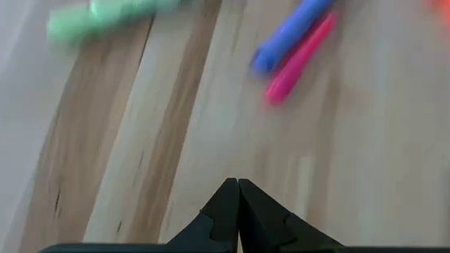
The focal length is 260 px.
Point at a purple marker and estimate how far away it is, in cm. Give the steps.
Position in the image: (277, 47)
Opposite edges: (282, 24), (300, 40)
Size in pixels = sqrt((300 - 282)**2 + (40 - 24)**2) = 24 px
Real size ~ 1.6 cm
Distance from the camera = focal length * real size / size in pixels = 260 * 1.6 / 24 = 17.3 cm
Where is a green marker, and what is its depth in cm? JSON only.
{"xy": [80, 20], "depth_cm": 17.1}
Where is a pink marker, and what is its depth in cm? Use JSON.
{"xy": [282, 85], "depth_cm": 17.6}
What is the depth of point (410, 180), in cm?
17.8
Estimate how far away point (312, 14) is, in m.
0.184
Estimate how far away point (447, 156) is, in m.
0.183
